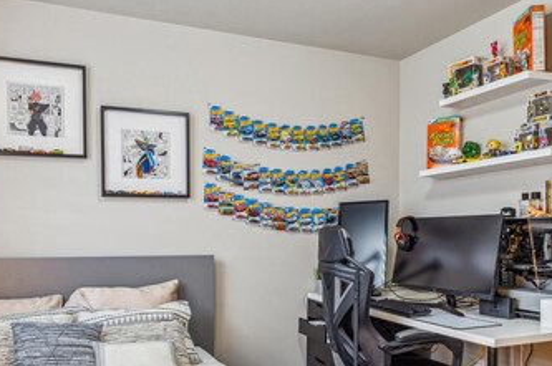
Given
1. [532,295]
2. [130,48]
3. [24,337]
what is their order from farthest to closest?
[130,48] > [532,295] > [24,337]

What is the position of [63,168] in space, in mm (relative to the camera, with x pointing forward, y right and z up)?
(2838, -1263, 83)

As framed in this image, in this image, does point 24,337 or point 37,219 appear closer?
point 24,337

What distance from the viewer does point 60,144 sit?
282 cm

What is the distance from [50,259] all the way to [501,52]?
295 cm

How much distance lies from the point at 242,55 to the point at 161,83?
2.04ft

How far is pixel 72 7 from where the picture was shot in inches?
116

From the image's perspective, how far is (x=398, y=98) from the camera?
3.98 metres

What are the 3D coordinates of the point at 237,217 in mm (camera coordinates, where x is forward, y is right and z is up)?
(3300, -266, -245)

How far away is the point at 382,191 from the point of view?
3835 millimetres

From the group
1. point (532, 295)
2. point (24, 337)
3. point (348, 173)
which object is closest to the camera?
point (24, 337)

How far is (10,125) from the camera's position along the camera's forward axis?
8.93ft

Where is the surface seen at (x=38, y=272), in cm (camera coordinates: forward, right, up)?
(263, -134, -51)

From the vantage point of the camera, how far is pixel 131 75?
3069mm

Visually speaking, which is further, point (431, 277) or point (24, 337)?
point (431, 277)

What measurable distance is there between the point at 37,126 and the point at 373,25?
2.19m

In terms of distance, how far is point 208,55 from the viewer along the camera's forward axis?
3317 mm

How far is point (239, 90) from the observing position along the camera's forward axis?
11.1 feet

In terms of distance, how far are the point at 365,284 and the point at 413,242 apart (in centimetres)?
101

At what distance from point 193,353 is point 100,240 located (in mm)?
957

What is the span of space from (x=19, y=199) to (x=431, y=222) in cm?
246

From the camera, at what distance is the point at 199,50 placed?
329 centimetres

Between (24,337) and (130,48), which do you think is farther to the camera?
(130,48)
